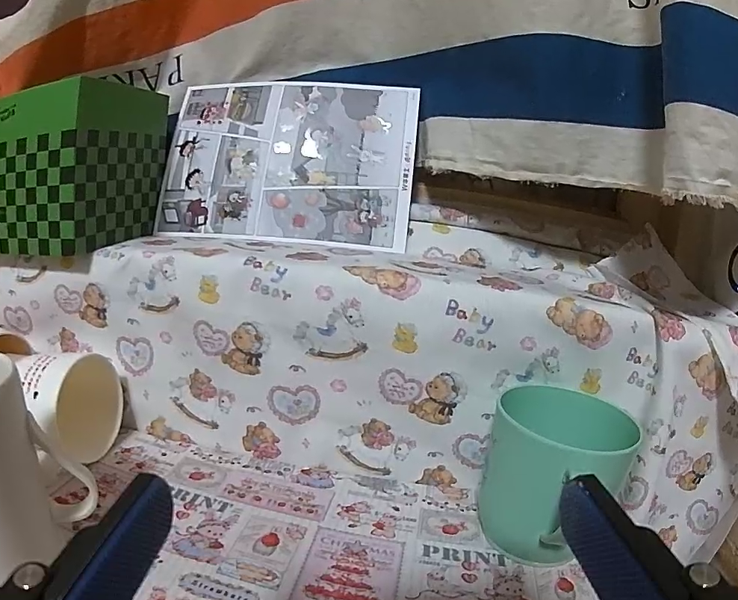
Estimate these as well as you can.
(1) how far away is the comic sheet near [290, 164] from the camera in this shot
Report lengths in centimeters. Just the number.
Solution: 38.2
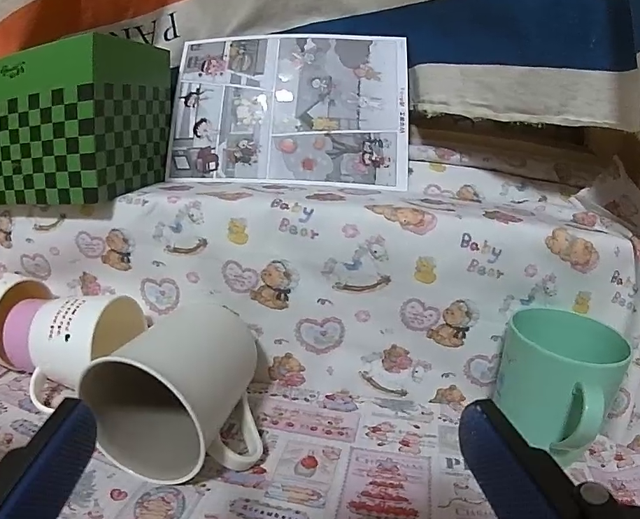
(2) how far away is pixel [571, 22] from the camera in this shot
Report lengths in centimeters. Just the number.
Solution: 24.7
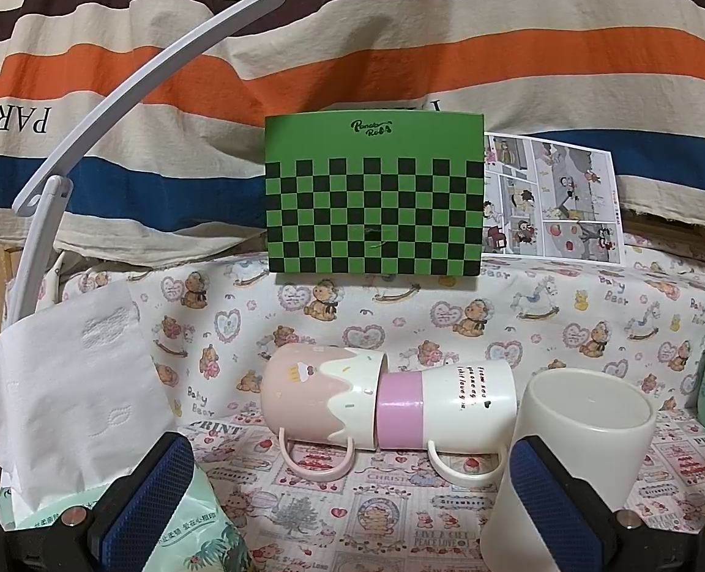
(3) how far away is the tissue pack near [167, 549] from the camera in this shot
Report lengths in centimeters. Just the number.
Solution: 12.3
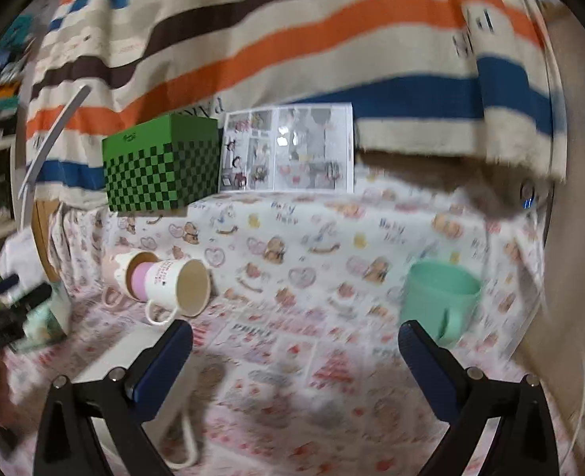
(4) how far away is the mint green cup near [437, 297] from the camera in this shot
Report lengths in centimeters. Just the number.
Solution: 19.9
